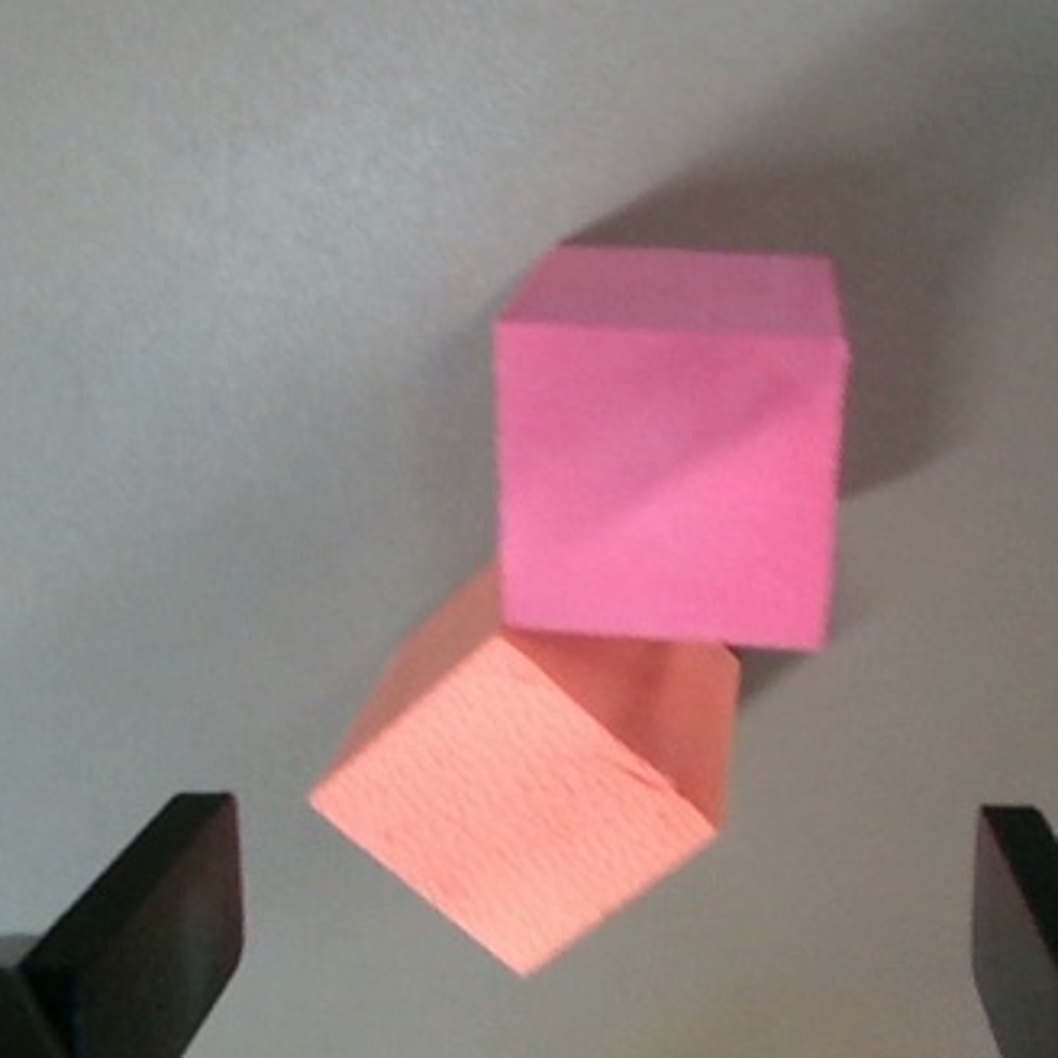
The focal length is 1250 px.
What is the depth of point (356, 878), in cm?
33.3
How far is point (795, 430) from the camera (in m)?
0.216
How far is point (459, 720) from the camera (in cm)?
24.0
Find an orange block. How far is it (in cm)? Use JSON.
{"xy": [530, 772], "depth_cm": 24.3}
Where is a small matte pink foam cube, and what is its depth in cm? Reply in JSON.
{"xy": [672, 382], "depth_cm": 21.4}
